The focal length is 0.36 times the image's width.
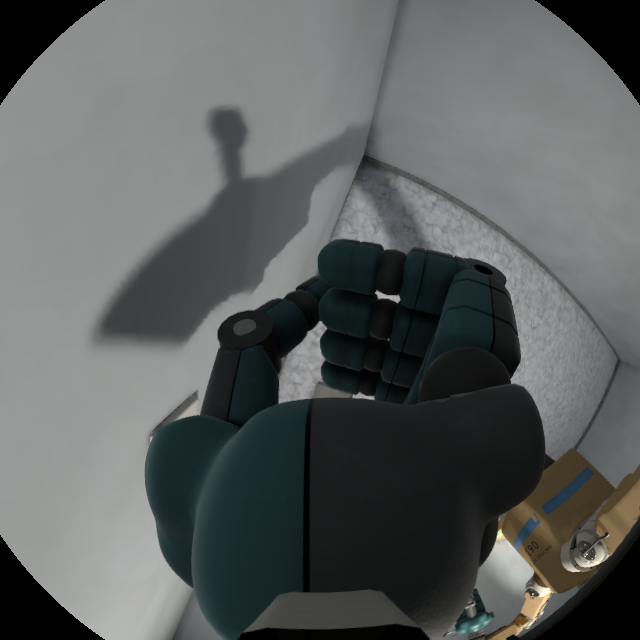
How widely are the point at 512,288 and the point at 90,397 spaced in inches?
78.31

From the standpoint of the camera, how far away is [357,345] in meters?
0.134

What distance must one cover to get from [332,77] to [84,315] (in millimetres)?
383

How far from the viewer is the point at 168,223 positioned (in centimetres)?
11.0

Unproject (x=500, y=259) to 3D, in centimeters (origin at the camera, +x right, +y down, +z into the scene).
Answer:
(128.3, -43.0, 126.4)

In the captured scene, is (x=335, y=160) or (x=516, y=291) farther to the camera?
(x=516, y=291)

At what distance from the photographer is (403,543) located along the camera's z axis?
1.6cm

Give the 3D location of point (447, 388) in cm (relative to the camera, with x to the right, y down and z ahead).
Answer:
(2.9, 1.6, 4.6)

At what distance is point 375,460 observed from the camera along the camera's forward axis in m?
0.025

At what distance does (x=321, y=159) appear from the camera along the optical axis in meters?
0.370

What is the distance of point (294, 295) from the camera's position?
14.4 cm

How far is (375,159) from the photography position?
114.7 cm

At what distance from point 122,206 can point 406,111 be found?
1.076 meters

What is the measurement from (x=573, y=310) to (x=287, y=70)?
2.700 metres

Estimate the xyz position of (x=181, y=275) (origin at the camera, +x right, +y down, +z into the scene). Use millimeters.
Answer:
(-101, -32, 146)

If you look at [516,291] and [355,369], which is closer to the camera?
[355,369]

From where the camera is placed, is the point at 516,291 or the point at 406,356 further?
the point at 516,291

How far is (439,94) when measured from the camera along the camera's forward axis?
45.8cm

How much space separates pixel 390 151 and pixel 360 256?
1323mm

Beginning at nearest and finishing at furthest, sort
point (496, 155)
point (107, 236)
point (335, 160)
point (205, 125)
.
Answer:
1. point (107, 236)
2. point (205, 125)
3. point (335, 160)
4. point (496, 155)

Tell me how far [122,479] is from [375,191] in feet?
5.107

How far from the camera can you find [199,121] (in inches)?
3.35

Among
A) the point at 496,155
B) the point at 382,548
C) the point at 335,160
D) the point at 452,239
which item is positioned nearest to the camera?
the point at 382,548
